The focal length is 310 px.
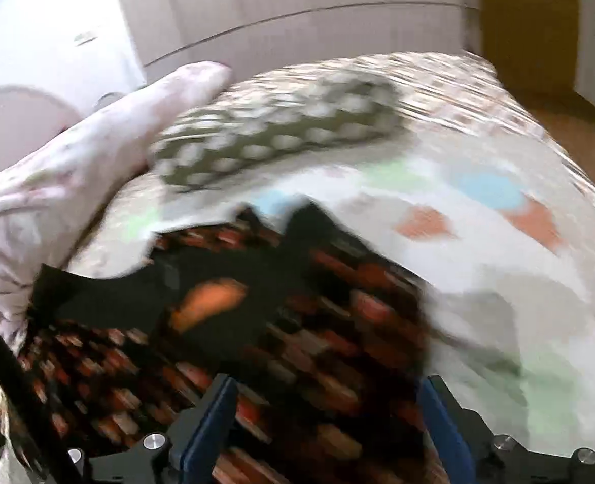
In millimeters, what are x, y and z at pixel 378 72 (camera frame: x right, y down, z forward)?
(228, -529, 835)

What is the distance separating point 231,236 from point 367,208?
161 mm

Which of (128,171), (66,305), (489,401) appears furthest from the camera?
(128,171)

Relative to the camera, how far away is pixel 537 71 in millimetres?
1760

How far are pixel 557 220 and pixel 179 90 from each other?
0.98 meters

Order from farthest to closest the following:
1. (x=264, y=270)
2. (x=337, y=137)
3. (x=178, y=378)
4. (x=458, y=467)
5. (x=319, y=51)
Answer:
(x=319, y=51) > (x=337, y=137) > (x=264, y=270) > (x=178, y=378) > (x=458, y=467)

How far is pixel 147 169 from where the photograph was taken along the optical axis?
0.73 m

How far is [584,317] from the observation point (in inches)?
7.40

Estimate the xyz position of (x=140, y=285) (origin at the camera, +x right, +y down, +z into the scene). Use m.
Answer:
(-0.185, 0.043, 0.330)

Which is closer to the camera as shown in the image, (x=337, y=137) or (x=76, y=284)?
(x=76, y=284)

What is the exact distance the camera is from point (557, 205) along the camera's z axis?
0.30 metres

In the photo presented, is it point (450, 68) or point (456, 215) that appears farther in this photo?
point (450, 68)

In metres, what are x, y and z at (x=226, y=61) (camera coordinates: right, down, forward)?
(-0.499, -1.245, 1.834)

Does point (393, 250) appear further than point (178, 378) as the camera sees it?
Yes

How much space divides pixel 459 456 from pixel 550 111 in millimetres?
2894

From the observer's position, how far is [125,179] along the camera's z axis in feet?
2.16

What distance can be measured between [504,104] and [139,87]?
228.2cm

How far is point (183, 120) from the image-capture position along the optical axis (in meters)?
0.50

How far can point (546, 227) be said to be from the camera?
277mm

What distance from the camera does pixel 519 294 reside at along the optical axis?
0.750ft

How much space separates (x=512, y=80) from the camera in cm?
190.4

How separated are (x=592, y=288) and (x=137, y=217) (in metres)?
0.68

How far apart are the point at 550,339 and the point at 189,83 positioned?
1.09 m
